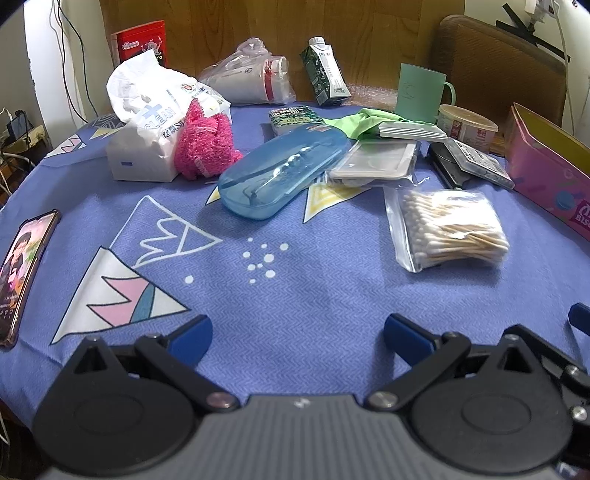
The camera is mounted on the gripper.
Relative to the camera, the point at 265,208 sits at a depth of 19.3 centimetres.
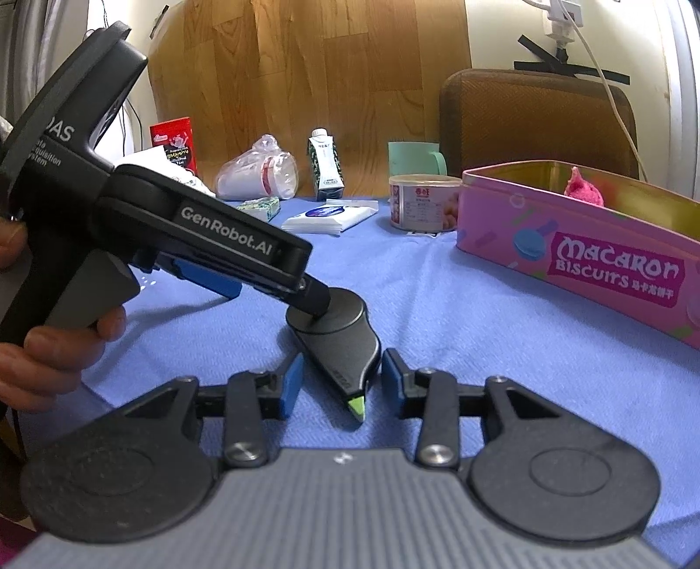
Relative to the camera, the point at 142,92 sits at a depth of 67.2 centimetres.
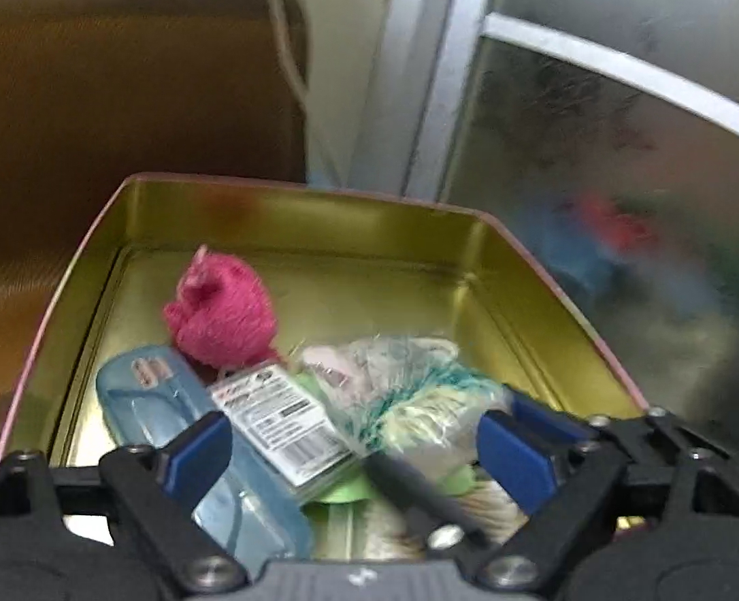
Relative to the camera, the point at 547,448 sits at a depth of 11.0 centimetres.
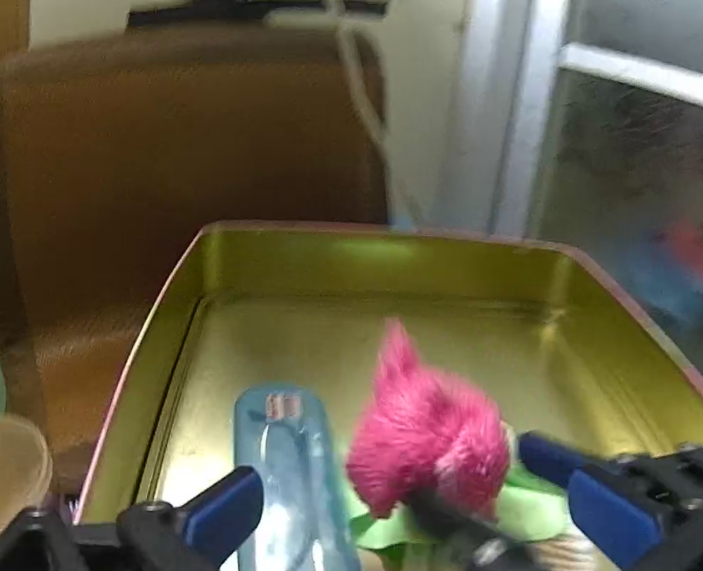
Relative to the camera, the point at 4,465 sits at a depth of 19.4 centimetres.
